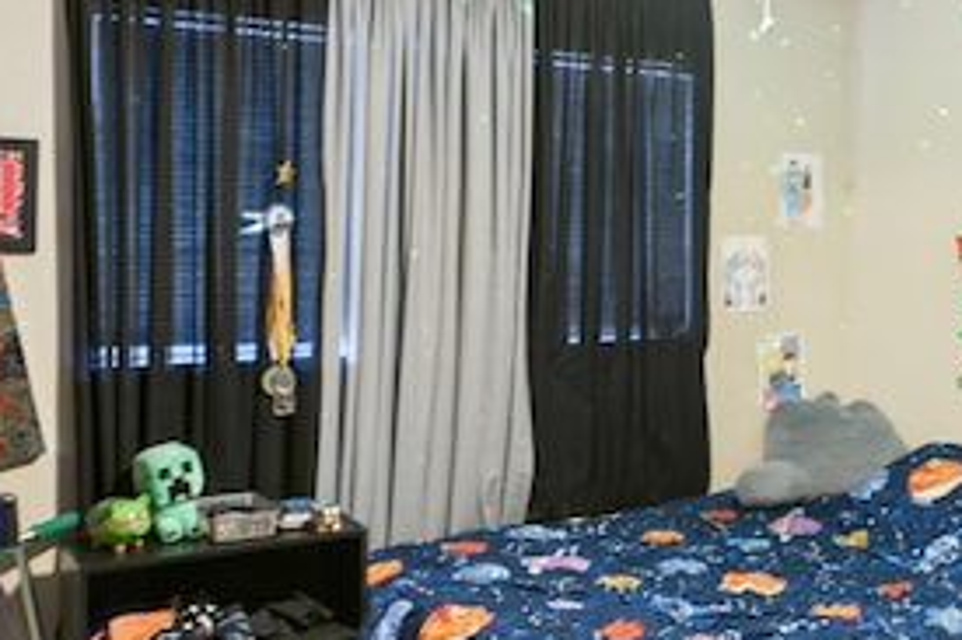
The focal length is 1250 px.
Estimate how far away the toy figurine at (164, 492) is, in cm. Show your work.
Edge pixels: (168, 441), (168, 544)
Actual size: about 25.3 cm
Size in pixels = 544 - 441 = 103 px
Depth = focal length * actual size / size in pixels = 1250 * 25.3 / 103 = 307.0 cm
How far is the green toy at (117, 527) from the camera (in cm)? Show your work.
Edge pixels: (83, 524), (151, 524)
Actual size: about 16.1 cm
Size in pixels = 151 - 83 = 68 px
Depth = focal length * actual size / size in pixels = 1250 * 16.1 / 68 = 296.0 cm
